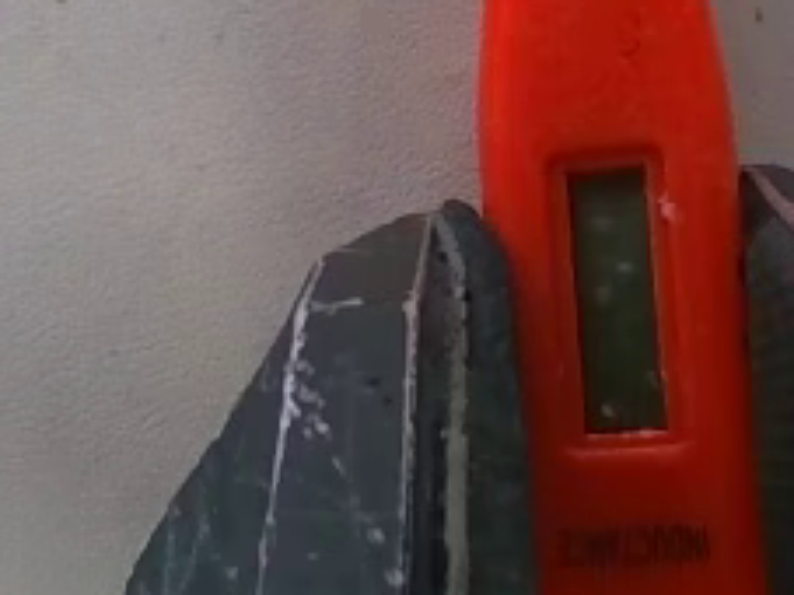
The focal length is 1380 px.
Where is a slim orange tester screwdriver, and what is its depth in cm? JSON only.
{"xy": [603, 180], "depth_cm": 9.3}
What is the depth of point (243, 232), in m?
0.101
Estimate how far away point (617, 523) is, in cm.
9.0
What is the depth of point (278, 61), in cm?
10.2
